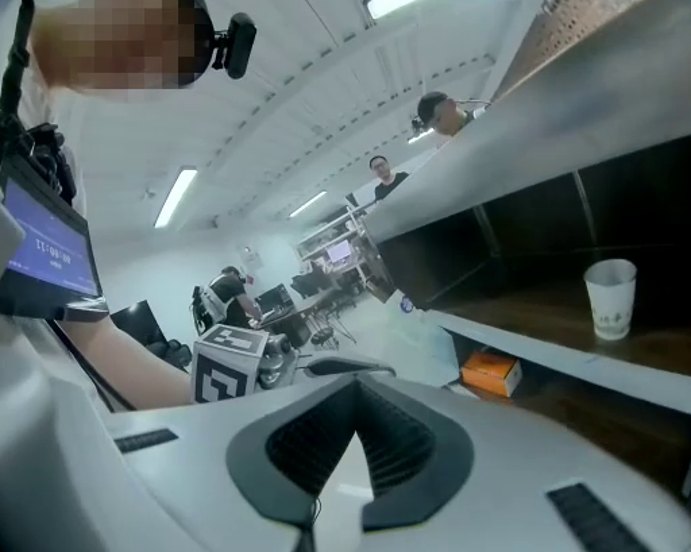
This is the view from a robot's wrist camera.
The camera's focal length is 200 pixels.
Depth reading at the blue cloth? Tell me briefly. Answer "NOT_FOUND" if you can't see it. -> NOT_FOUND
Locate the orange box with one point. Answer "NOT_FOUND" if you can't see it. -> [490, 373]
